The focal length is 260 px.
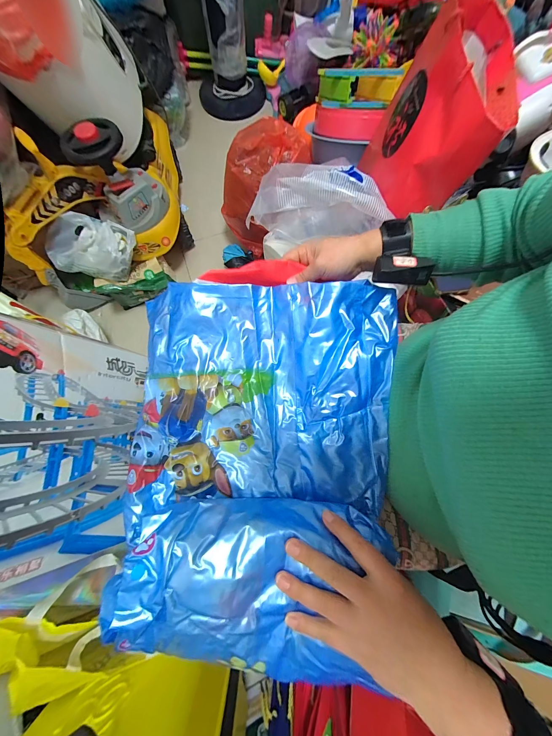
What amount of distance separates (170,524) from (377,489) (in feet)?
0.810

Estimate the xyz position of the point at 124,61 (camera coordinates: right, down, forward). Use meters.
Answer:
(-0.379, -0.765, 0.654)

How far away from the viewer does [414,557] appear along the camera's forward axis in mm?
358

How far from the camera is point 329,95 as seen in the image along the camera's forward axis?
76.0 cm

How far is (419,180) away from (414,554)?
61.5cm

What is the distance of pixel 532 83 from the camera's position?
23.17 inches

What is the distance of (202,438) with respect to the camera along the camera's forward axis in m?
0.347

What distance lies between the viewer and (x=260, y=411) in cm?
35.3

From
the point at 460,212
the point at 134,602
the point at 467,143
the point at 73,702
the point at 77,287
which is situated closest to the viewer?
the point at 134,602

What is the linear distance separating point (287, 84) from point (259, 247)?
65.6 centimetres

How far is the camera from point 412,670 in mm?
208

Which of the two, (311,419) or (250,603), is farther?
(311,419)

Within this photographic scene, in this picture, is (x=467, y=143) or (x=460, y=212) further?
(x=467, y=143)

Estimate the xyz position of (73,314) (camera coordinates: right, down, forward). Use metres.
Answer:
(-0.576, -0.152, 0.746)

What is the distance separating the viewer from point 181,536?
0.264 metres

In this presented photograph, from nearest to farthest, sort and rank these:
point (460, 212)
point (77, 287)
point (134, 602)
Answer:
point (134, 602)
point (460, 212)
point (77, 287)

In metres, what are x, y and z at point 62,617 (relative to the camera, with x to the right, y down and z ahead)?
(-0.427, 0.499, 0.523)

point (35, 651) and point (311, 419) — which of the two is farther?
point (35, 651)

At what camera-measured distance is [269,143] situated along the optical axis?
25.44 inches

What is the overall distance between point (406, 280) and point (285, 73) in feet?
3.585

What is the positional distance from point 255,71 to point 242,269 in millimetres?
1214

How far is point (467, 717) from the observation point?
0.192 metres

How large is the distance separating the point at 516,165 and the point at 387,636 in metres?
1.019
